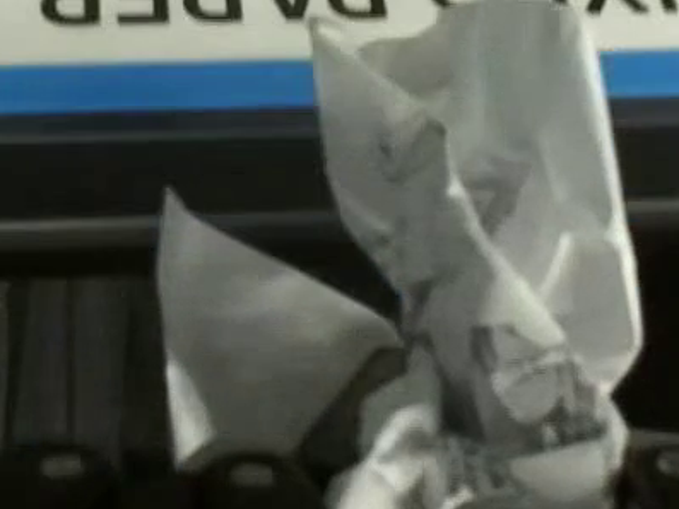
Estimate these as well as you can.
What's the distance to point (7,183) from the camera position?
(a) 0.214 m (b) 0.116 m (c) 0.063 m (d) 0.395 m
a
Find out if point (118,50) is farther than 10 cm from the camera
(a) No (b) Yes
b
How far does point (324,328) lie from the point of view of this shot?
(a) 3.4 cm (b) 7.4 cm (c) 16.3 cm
c
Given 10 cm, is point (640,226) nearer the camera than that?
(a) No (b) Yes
a
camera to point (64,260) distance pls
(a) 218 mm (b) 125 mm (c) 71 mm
a
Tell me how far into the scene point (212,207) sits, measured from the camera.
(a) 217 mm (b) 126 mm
a
